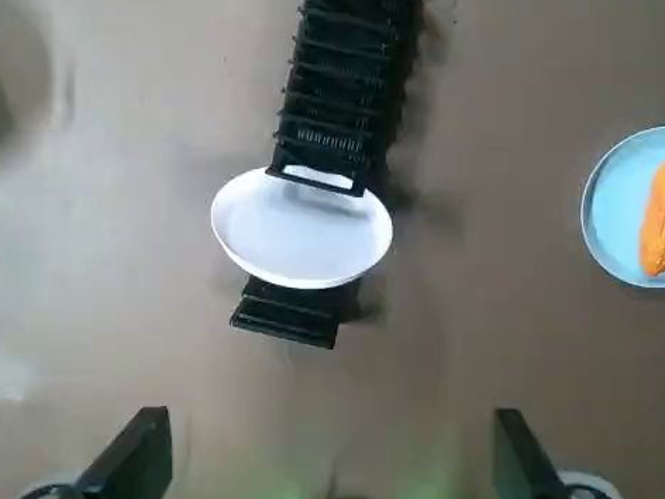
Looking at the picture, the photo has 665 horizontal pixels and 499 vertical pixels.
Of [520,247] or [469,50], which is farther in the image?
[520,247]

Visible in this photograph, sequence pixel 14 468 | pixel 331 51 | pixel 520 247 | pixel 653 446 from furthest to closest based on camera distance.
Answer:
pixel 14 468, pixel 653 446, pixel 520 247, pixel 331 51

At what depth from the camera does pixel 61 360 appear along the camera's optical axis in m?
0.737

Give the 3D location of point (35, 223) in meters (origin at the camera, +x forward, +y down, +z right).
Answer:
(0.693, -0.033, -0.366)

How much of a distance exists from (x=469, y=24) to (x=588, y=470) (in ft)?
1.880

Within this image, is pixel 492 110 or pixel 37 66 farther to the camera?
pixel 37 66

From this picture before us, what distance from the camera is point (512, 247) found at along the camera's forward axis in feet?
2.084

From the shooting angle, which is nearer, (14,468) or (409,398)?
(409,398)

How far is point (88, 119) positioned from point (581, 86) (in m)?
0.570

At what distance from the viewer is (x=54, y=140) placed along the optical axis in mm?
664

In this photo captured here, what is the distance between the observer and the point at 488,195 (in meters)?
0.623

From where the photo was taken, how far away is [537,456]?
0.369 feet

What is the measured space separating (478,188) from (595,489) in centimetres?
55.2

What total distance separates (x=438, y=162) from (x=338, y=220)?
13.6cm

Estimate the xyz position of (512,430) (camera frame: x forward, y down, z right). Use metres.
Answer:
(0.123, 0.041, 0.041)

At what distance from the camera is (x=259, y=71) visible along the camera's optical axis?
2.024 feet

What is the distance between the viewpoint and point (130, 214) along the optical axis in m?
0.677

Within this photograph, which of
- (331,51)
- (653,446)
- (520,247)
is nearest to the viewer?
(331,51)

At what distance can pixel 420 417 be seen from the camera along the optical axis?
0.703 m

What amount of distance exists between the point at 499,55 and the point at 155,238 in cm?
45.9

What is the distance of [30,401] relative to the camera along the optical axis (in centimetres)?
75.7

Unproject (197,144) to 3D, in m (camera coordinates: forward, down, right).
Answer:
(0.646, -0.124, -0.157)

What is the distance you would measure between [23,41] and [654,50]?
0.715 meters
